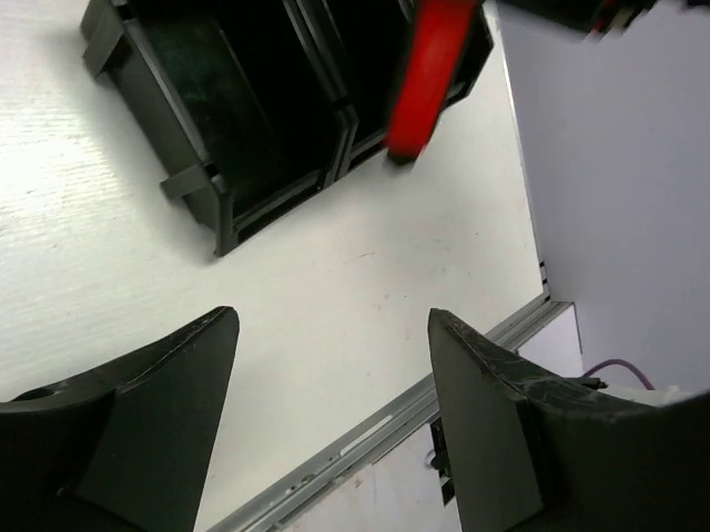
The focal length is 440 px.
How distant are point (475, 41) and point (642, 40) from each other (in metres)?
0.275

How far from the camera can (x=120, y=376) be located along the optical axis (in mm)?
87

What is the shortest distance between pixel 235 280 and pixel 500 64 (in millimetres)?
505

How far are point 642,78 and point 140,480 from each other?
0.712 meters

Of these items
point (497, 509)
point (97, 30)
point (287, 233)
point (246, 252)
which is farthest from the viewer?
point (287, 233)

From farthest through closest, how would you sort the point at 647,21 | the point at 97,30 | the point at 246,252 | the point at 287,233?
the point at 647,21, the point at 287,233, the point at 246,252, the point at 97,30

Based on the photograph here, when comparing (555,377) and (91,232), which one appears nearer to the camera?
(555,377)

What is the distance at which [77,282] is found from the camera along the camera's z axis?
0.899ft

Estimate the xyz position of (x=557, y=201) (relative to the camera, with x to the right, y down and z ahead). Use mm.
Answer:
(337, -110, 692)

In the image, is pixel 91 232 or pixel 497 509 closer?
pixel 497 509

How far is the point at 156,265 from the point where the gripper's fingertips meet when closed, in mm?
203

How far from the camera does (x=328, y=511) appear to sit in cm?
39.2

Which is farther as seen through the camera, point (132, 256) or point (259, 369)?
point (259, 369)

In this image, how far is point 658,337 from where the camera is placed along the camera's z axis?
0.652 metres

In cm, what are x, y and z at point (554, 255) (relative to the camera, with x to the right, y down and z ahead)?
(34.6, -2.5, 72.3)

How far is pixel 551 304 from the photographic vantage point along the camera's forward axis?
2.388ft

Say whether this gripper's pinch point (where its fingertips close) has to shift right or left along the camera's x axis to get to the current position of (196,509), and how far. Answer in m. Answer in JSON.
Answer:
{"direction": "left", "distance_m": 0.035}

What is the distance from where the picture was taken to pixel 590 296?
0.704 meters

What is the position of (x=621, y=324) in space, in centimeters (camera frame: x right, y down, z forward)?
(43.5, 8.5, 68.2)

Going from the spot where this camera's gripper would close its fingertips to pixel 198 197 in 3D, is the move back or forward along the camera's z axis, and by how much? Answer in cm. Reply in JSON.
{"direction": "forward", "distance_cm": 13.8}

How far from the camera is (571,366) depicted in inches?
28.73

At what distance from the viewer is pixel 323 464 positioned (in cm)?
39.8

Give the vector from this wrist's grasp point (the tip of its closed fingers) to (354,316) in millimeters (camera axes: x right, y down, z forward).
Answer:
(13, 28, 274)

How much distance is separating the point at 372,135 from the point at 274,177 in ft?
0.310

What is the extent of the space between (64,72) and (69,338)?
0.551 feet

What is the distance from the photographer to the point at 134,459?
0.081 m

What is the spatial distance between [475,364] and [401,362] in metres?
0.380
